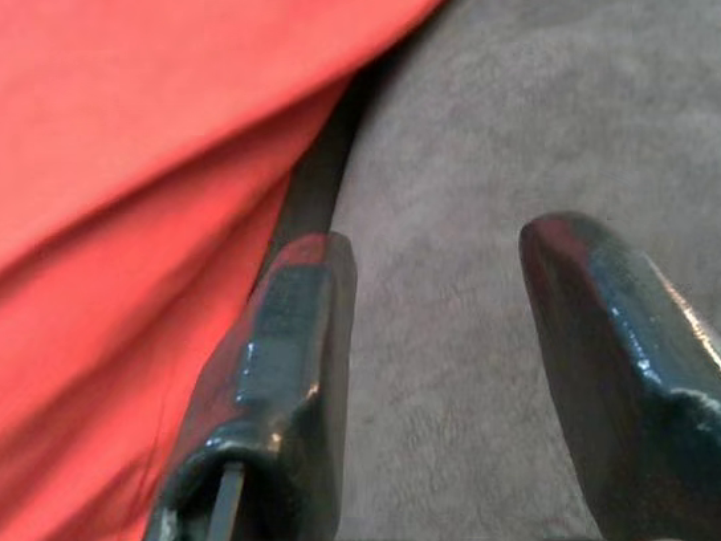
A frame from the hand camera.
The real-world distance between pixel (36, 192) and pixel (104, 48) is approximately 11 cm.
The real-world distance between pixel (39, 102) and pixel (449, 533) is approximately 28 cm.
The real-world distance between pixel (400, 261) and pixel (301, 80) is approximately 12 cm.
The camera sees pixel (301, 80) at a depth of 28 cm.
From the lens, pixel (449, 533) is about 15 cm away.
